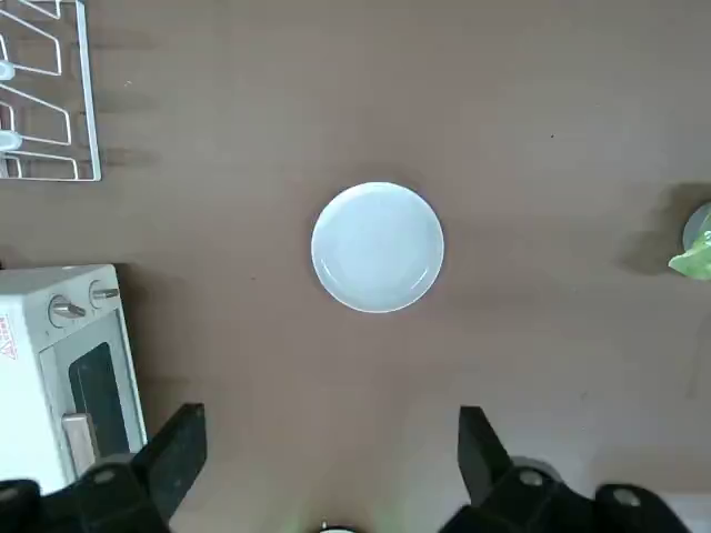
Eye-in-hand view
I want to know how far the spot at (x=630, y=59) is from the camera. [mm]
568 mm, roughly.
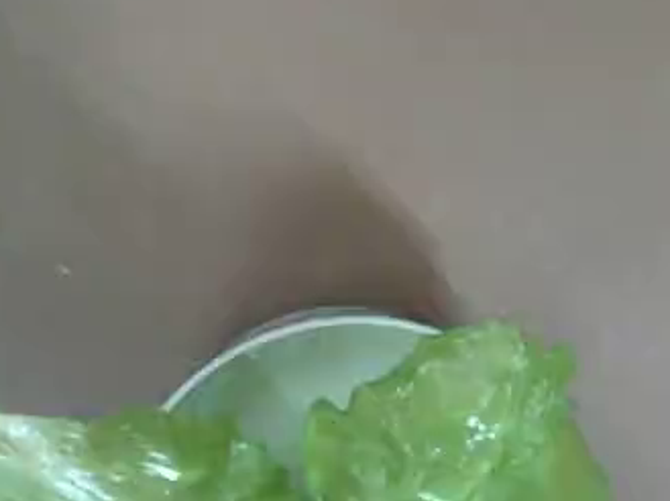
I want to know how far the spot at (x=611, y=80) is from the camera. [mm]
228 mm, roughly.
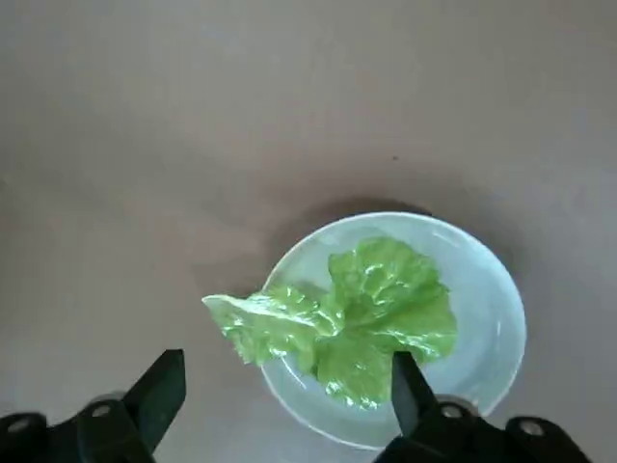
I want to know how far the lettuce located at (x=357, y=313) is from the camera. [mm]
260 mm, roughly.
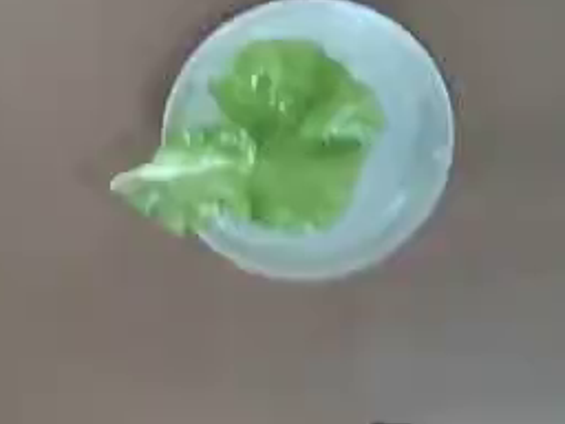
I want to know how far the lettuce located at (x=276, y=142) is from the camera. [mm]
550 mm, roughly.
